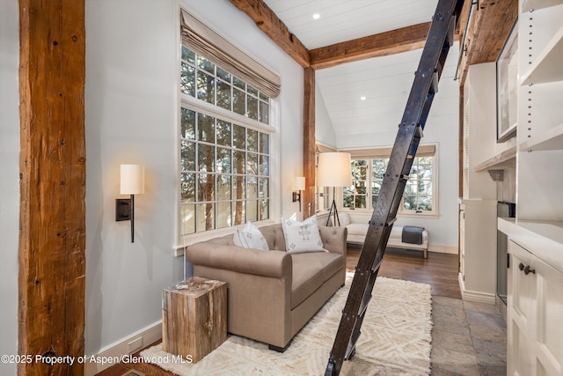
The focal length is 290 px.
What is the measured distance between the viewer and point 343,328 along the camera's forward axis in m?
1.45

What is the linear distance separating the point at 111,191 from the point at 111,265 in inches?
19.4

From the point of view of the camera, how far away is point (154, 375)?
1839 millimetres

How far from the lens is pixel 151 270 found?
7.24 feet

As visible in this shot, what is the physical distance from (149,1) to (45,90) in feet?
3.68

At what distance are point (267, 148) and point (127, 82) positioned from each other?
205 cm

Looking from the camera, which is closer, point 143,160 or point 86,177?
point 86,177

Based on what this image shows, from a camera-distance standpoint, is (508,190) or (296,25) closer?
(508,190)

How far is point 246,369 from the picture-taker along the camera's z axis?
6.15 ft

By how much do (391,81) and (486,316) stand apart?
3930 mm

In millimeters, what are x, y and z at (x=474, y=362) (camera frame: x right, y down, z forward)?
(1315, 1186, 1971)

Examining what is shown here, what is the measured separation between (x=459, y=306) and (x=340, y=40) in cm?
368

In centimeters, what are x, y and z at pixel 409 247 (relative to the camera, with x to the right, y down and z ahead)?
(225, 105, 510)

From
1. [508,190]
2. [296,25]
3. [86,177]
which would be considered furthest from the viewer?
[296,25]

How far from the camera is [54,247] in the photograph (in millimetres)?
1577

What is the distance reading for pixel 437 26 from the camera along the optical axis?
1.27 metres

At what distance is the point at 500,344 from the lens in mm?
2184

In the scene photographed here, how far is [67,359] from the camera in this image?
5.36ft

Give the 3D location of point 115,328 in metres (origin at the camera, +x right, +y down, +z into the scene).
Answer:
(-1.13, 0.95, 1.97)

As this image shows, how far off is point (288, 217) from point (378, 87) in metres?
3.02

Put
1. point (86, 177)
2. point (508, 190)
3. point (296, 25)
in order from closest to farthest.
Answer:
point (86, 177) < point (508, 190) < point (296, 25)

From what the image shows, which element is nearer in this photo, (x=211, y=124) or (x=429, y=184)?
(x=211, y=124)

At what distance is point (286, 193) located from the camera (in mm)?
4117
